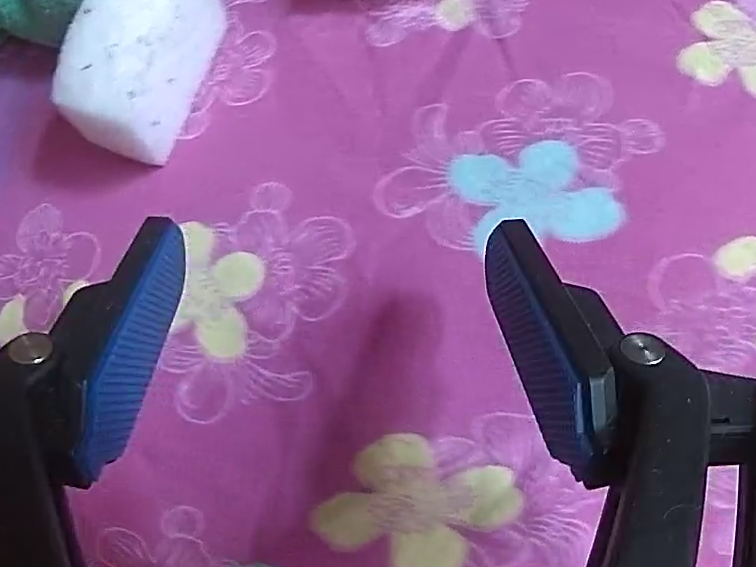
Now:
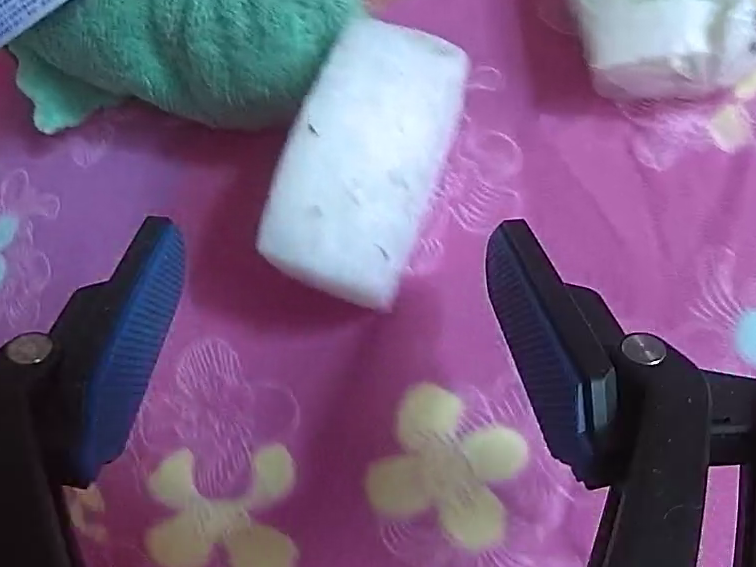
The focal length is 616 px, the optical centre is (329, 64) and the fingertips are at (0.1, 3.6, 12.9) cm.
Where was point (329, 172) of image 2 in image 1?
[97, 40]
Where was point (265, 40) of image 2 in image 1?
out of view
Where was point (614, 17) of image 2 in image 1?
out of view
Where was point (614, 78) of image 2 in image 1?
out of view
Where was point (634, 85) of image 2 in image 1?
out of view
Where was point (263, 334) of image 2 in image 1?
[79, 195]
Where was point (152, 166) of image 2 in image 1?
[16, 87]
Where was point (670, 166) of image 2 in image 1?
[395, 44]
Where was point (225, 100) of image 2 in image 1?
[53, 15]
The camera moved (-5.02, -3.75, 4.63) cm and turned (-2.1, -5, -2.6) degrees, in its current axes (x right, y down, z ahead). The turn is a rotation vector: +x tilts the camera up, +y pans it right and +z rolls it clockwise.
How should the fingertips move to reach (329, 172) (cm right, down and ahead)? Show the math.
Same point in image 1: (97, 40)
Lens distortion: too large to triangulate
Depth: about 12.2 cm
Right of the camera = (x - centre x) * depth / focal length = (329 - 329) * 12.2 / 616 = 0.0 cm
Down from the camera = (y - centre y) * depth / focal length = (172 - 64) * 12.2 / 616 = 2.1 cm
Offset = (right, down, depth) - fingertips = (0.0, 2.1, 12.2) - (0.1, 3.6, 12.9) = (-0.1, -1.5, -0.7) cm
Between the fingers? maybe
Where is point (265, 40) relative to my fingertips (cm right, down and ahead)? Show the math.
Same point in image 1: out of view, so can't triangulate
Depth: about 14.7 cm
Right of the camera = (x - centre x) * depth / focal length = (265 - 329) * 14.7 / 616 = -1.5 cm
Down from the camera = (y - centre y) * depth / focal length = (40 - 64) * 14.7 / 616 = -0.6 cm
Offset = (right, down, depth) - fingertips = (-1.5, -0.6, 14.7) - (0.1, 3.6, 12.9) = (-1.6, -4.2, 1.8) cm
Between the fingers? no
